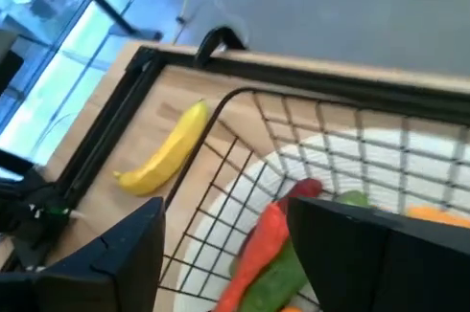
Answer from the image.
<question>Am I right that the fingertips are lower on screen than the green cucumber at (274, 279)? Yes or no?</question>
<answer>No.</answer>
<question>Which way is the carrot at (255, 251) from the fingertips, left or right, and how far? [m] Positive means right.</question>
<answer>0.039</answer>
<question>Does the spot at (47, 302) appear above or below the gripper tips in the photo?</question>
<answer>Below.</answer>
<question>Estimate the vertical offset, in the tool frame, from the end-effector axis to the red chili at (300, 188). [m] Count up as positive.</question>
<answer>-0.083</answer>
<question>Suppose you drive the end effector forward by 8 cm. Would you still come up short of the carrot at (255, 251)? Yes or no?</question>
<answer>Yes.</answer>
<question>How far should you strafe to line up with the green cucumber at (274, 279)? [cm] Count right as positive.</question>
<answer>5.6</answer>
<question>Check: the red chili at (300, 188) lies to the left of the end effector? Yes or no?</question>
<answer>No.</answer>
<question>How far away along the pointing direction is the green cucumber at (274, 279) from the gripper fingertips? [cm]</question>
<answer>12.0</answer>
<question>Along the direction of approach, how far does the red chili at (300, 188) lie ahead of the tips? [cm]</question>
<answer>18.3</answer>
